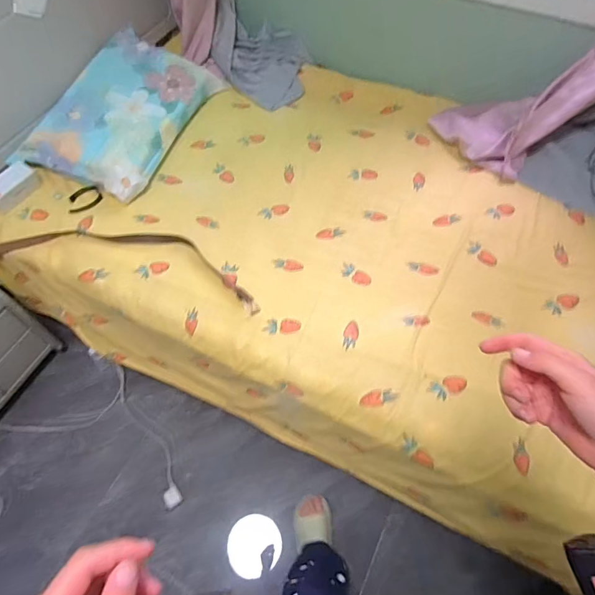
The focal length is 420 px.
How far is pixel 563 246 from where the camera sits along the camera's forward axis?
3.783 feet

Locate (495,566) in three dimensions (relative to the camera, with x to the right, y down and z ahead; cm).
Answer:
(56.6, 77.0, 119.3)

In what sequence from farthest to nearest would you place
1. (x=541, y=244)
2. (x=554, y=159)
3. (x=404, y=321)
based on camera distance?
1. (x=554, y=159)
2. (x=541, y=244)
3. (x=404, y=321)

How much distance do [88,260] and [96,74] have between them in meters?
0.663

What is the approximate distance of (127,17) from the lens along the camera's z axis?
1.439 metres

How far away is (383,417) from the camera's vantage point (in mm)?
945

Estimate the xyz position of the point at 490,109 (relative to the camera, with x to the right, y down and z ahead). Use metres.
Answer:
(0.596, -0.579, 1.314)

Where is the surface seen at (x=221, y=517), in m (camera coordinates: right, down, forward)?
(-0.242, 0.696, 1.300)

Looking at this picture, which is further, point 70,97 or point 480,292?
point 70,97

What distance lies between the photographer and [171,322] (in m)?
1.079

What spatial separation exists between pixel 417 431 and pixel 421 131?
966mm

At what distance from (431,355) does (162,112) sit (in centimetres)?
109.9

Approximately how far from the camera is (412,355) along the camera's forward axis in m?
1.004

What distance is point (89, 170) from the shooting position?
1238 millimetres

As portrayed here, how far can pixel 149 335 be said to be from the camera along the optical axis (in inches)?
46.10

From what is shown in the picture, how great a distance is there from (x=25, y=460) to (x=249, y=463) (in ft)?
2.329

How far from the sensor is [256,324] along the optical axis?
1.055m

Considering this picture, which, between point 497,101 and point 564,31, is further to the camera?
point 497,101

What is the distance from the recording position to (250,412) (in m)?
1.224

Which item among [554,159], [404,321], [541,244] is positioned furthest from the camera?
[554,159]

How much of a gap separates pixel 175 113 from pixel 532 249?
3.839 feet

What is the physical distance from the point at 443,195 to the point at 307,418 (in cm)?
77.1

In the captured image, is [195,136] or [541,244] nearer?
[541,244]
